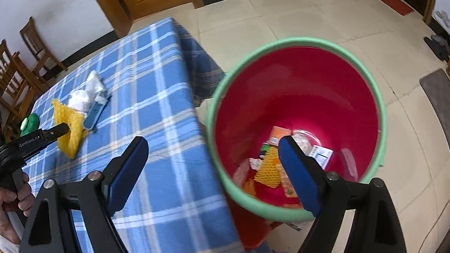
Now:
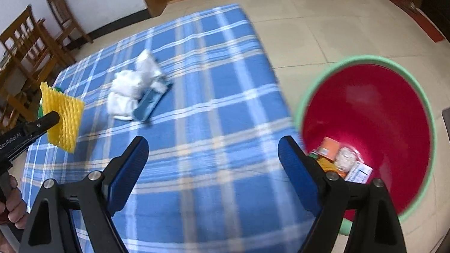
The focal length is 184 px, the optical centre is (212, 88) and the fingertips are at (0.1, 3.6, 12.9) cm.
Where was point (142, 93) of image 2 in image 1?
[90, 106]
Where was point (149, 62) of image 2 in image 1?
[94, 81]
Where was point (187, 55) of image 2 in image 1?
[123, 71]
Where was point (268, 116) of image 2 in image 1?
[173, 110]
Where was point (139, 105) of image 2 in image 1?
[87, 116]
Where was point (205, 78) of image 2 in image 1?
[133, 87]
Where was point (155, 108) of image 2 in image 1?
[99, 117]
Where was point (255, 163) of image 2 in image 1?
[160, 149]
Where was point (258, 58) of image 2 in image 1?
[174, 63]
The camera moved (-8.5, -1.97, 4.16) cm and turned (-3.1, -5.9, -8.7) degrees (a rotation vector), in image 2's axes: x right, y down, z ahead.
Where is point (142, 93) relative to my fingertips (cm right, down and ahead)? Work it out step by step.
In image 1: (90, 106)
Lens distortion: too large to triangulate
Estimated depth ≈ 24.5 cm
Right of the camera ≈ -9.8 cm
Down from the camera ≈ 0.7 cm
Offset = (right, down, depth) - fingertips = (-9.8, 0.7, 24.5) - (0.1, 3.6, 12.9) = (-9.9, -2.9, 11.6) cm
Between the fingers? no
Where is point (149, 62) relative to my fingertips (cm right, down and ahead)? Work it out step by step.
In image 1: (94, 81)
Lens distortion: too large to triangulate
Estimated depth ≈ 26.2 cm
Right of the camera ≈ -9.4 cm
Down from the camera ≈ -3.9 cm
Offset = (right, down, depth) - fingertips = (-9.4, -3.9, 26.2) - (0.1, 3.6, 12.9) = (-9.5, -7.5, 13.3) cm
Between the fingers? no
